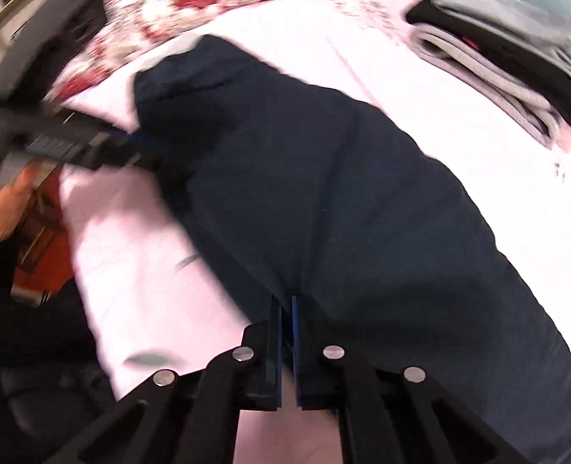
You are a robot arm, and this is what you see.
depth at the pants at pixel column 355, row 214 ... 6.0 in
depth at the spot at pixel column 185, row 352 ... 5.3 in
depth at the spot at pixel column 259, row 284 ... 5.6 in
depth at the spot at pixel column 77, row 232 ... 6.9 in
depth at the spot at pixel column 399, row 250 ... 5.5 in
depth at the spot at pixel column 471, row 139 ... 7.8 in
